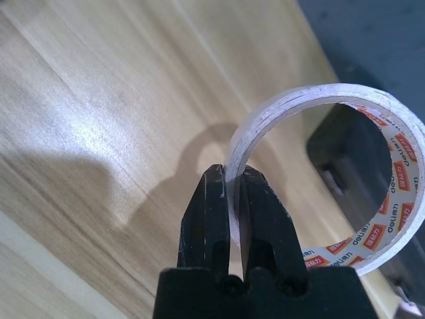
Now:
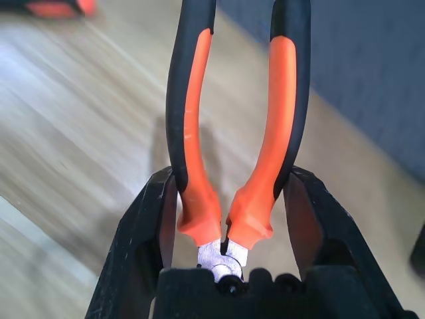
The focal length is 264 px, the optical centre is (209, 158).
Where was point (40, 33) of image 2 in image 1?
out of view
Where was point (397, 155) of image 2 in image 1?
[322, 20]
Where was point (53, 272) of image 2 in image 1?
out of view
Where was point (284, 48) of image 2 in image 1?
out of view
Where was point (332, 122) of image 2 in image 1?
out of view
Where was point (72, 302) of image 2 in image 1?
out of view
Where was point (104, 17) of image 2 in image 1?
out of view
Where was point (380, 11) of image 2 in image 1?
out of view
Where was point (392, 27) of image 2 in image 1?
out of view
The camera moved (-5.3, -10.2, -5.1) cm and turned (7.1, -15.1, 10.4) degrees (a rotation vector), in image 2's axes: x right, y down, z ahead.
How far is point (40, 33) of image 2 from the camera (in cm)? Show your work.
Same point in image 1: out of view, so can't triangulate
Depth by eye ≈ 21.3 cm
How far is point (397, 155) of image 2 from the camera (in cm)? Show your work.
Same point in image 1: (322, 20)
Lens distortion: small
Corrected for the turn = (322, 20) rotated by (-7.1, 15.1, -10.4) degrees = (377, 17)
Shift in y = 17 − 155 = -138 px
Pixels from centre = 17 − 158 = -141 px
Depth = (focal length × move down − pixels from centre × move ahead) ÷ shift = (264 × (-10.2) − (-141) × (-5.1)) ÷ (-138) = (-2692.8 − 719.1) ÷ (-138) = -3411.9 ÷ (-138) = 24.7 cm
